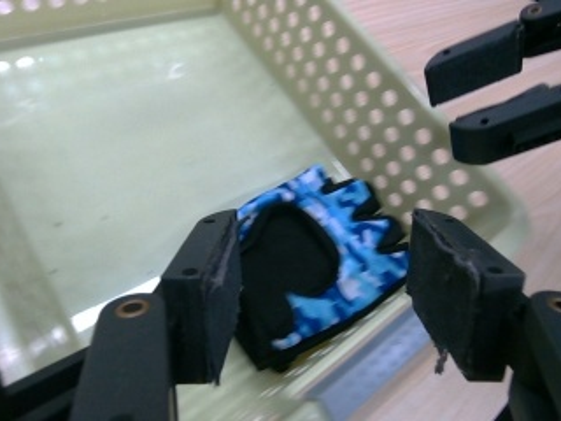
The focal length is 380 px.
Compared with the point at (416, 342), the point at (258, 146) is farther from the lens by 0.127 meters.
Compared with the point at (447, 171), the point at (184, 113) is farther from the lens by 0.054 meters.
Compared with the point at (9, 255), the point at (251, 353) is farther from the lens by 0.027 meters.
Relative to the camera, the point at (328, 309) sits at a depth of 0.189 meters.
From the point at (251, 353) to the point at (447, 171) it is 0.141 meters.
